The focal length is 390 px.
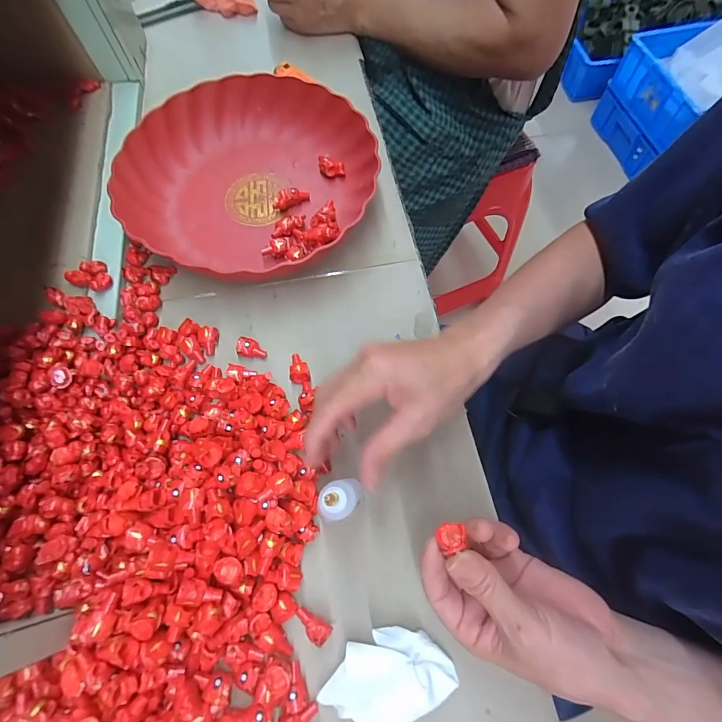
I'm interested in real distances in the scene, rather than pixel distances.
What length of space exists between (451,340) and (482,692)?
0.234 metres

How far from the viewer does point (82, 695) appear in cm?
23.5

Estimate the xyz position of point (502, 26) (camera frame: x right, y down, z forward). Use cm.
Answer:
(15.4, -36.5, 42.3)

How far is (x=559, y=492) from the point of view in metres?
0.359

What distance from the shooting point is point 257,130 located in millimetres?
430

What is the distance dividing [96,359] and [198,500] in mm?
155

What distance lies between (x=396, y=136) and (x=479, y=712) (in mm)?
636

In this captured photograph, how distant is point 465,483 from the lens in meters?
0.305

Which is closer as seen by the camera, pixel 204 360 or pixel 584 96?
pixel 204 360

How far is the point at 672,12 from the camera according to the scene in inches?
49.53

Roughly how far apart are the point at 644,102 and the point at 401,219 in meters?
1.322

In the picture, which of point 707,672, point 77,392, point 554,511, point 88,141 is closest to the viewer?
point 707,672

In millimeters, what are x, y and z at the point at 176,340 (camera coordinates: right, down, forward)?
(-164, -19, 345)

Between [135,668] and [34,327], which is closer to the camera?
[135,668]

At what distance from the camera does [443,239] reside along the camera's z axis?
78.8cm

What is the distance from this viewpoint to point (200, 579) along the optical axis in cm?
24.3

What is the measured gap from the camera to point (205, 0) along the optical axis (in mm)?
525

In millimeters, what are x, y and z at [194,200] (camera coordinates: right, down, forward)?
(-176, -170, 410)

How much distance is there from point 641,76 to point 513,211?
799 mm

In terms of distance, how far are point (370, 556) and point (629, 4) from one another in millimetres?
1947

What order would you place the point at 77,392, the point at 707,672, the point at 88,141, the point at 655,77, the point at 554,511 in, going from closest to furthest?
the point at 707,672 → the point at 77,392 → the point at 554,511 → the point at 88,141 → the point at 655,77

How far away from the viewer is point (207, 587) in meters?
0.241
